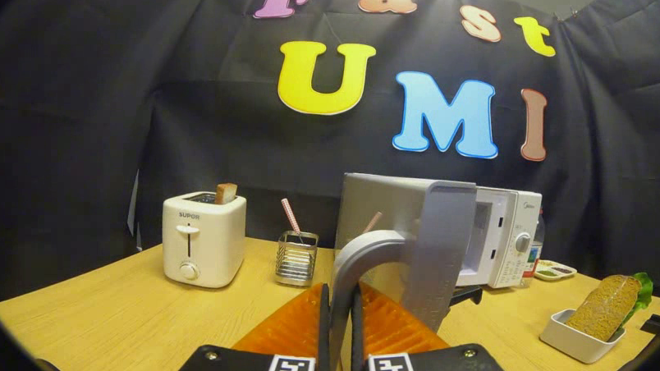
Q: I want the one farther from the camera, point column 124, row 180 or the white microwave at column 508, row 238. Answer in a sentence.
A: Point column 124, row 180 is deeper.
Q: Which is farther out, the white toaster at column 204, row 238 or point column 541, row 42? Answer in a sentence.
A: Point column 541, row 42 is deeper.
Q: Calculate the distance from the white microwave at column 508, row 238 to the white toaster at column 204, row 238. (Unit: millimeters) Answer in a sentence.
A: It comes to 545 millimeters.
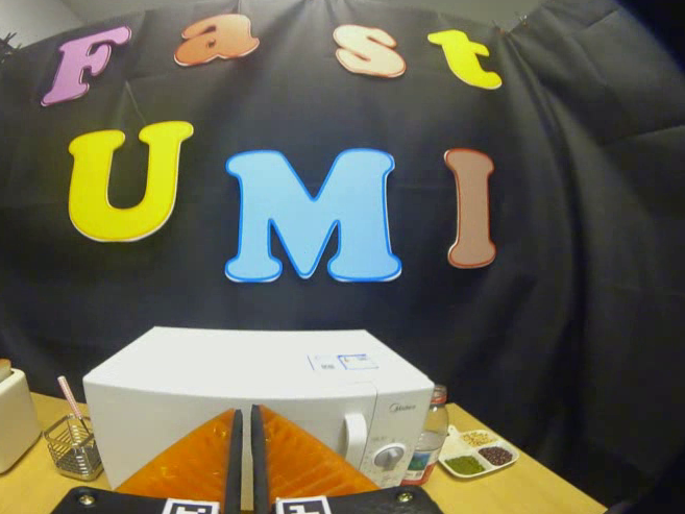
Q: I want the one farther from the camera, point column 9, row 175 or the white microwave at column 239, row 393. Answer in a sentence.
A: Point column 9, row 175 is deeper.
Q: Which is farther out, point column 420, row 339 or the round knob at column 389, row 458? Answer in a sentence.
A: Point column 420, row 339 is deeper.
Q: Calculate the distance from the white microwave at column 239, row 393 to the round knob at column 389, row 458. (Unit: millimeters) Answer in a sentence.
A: It comes to 205 millimeters.
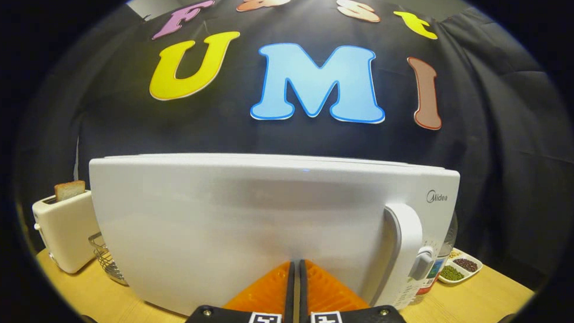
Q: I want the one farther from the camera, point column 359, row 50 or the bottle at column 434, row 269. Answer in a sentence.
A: Point column 359, row 50 is deeper.
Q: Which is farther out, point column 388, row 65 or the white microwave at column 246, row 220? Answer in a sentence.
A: Point column 388, row 65 is deeper.
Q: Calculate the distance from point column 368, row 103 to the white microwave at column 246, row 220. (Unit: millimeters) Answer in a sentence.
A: It comes to 467 millimeters.
